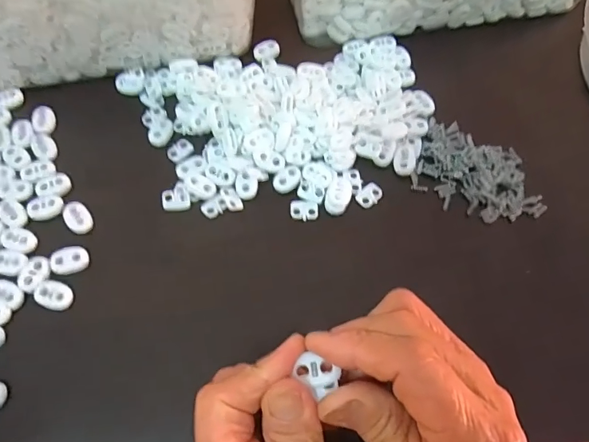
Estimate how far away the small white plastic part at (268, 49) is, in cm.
37.5
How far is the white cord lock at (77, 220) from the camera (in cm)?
29.8
